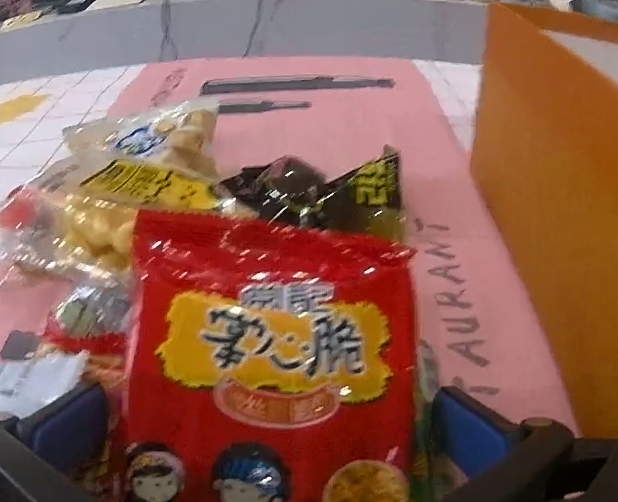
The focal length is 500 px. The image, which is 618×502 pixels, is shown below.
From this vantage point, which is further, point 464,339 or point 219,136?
point 219,136

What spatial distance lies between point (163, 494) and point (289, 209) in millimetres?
160

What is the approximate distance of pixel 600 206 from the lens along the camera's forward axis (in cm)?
16.1

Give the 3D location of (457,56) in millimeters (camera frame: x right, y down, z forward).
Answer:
(461, -597, 1421)

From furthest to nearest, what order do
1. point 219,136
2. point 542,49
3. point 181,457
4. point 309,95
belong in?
point 309,95
point 219,136
point 542,49
point 181,457

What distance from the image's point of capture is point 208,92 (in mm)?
434

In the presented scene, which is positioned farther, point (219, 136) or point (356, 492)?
point (219, 136)

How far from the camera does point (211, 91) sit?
434 millimetres

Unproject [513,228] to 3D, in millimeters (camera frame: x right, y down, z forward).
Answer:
(106, -12, 247)

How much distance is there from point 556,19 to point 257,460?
294mm

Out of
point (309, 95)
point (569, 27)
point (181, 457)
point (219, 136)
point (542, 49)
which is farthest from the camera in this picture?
point (309, 95)

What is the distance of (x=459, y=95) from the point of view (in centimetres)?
42.5

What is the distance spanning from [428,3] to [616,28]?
4.018 ft

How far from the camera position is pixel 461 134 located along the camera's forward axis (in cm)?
36.3

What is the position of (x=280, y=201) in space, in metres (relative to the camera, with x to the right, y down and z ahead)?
(-0.014, -0.023, 0.240)

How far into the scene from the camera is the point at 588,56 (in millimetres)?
268

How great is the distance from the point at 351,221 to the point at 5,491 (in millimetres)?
197

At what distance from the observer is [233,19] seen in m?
1.375

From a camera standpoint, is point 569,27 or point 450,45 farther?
point 450,45

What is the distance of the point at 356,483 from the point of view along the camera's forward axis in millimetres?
98

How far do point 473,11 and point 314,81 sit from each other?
1.155 m

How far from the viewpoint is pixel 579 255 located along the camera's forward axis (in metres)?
0.179

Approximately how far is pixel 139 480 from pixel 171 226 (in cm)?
6.8
